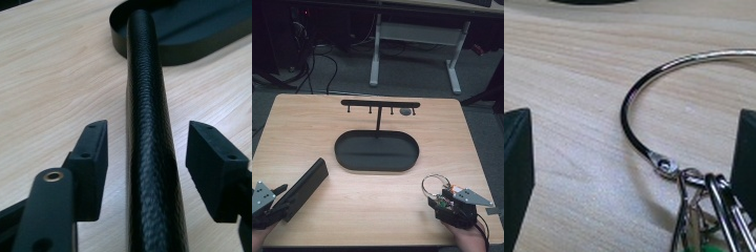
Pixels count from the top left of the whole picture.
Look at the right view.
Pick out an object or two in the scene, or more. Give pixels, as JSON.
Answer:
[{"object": "ring", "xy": [748, 51]}]

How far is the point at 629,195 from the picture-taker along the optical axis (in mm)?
142

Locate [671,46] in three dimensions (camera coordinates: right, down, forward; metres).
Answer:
(0.020, -0.040, 0.191)

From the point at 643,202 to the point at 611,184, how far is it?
14mm

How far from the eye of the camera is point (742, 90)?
171mm

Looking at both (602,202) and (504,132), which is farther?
(602,202)

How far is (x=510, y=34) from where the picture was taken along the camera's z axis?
204 mm

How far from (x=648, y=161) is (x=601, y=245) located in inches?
1.49

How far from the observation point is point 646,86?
0.572 feet

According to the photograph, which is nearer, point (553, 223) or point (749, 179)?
point (749, 179)

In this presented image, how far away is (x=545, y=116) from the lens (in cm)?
16.7

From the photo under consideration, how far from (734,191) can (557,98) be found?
92 millimetres

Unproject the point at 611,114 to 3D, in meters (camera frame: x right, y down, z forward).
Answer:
(-0.008, -0.005, 0.165)

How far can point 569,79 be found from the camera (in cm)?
18.0

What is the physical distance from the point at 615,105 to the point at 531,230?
0.064m

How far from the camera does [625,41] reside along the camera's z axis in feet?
0.640

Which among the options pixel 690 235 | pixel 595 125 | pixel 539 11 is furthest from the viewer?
pixel 539 11

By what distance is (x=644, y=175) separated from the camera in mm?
146
